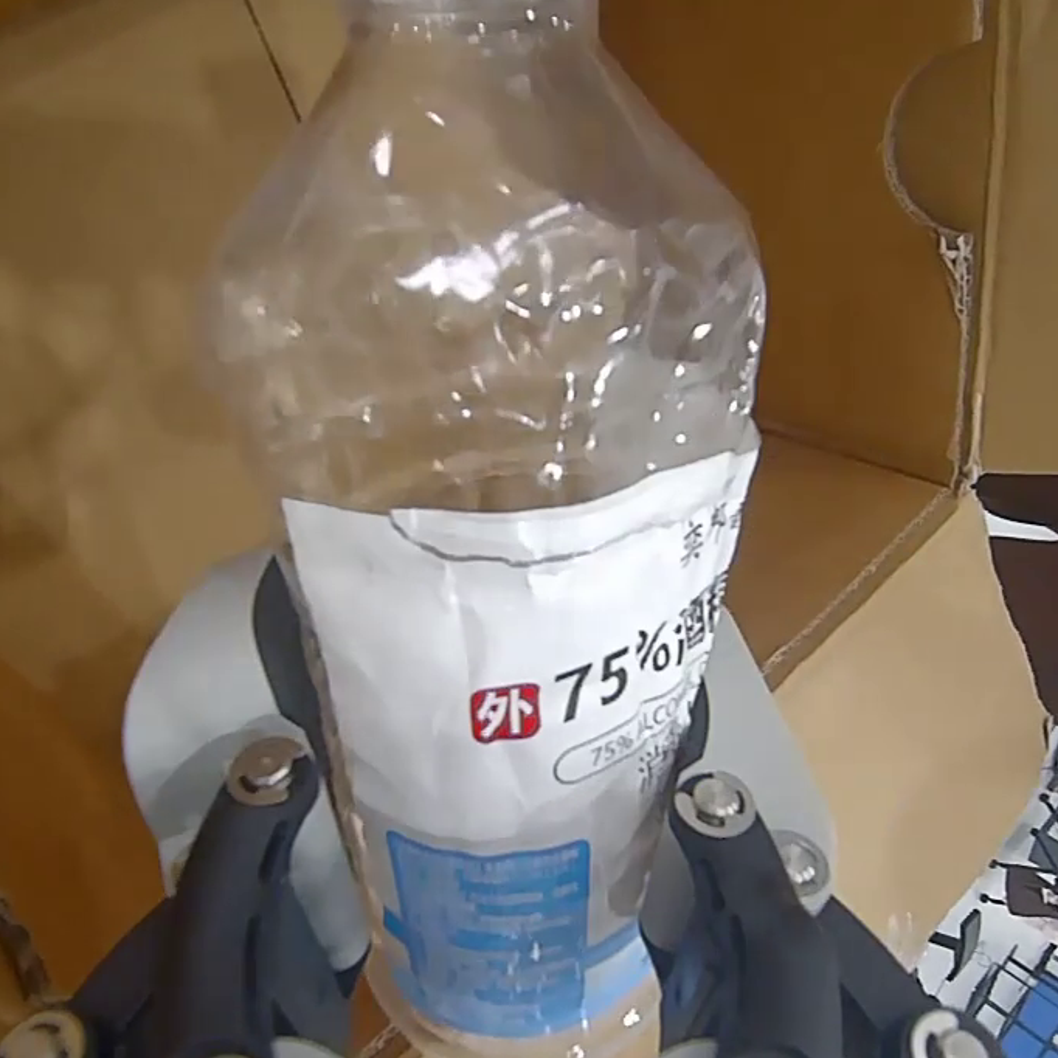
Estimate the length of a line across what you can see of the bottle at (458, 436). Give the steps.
Real span ≈ 5.4 cm
Edge pixels: (242, 436), (756, 436)
Span in pixels = 756 − 242 = 514 px
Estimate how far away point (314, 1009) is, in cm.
8.3
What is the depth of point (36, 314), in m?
0.210
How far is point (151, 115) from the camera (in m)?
0.207
